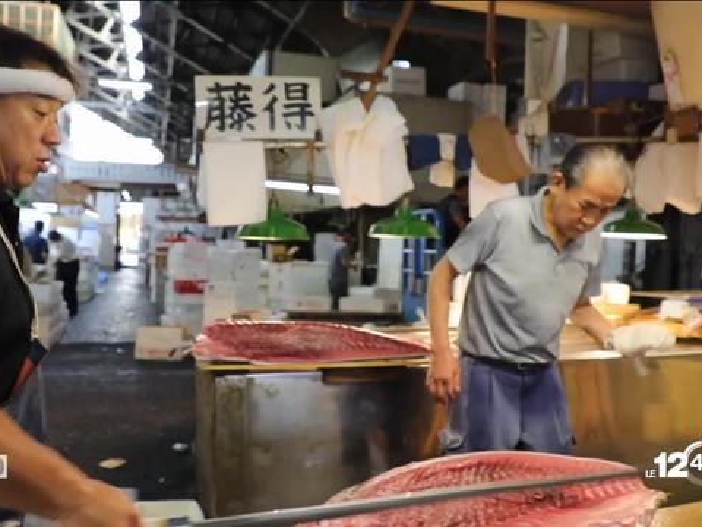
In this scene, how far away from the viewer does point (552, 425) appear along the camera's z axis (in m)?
3.02

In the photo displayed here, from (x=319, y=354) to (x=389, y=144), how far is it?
1.83 m

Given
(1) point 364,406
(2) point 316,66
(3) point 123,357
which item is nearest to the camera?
(1) point 364,406

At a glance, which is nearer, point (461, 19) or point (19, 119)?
point (19, 119)

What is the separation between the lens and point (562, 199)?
2844 mm

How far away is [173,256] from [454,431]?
8750mm

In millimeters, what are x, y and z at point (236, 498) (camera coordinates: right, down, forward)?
(-594, 1212, 3311)

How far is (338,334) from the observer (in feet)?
11.8

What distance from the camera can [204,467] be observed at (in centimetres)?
395

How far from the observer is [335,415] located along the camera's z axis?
3.48 meters

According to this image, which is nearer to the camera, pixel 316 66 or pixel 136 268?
pixel 316 66

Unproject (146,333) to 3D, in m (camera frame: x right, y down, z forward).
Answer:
(-3.15, 1.07, 9.79)

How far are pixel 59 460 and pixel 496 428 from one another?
2.18m

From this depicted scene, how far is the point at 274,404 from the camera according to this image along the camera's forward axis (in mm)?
3324

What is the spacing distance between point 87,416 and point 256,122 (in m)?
3.97

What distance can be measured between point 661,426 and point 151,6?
1169 centimetres

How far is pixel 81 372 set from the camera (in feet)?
28.7

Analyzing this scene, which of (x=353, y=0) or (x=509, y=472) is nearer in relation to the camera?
(x=509, y=472)

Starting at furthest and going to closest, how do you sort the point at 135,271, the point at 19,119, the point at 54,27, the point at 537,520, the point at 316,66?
the point at 135,271, the point at 316,66, the point at 54,27, the point at 537,520, the point at 19,119

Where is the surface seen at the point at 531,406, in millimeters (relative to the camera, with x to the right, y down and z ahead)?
(818, 649, 3010)

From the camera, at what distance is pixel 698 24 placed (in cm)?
285

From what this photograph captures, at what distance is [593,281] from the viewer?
332 centimetres

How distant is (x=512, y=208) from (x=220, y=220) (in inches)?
82.0
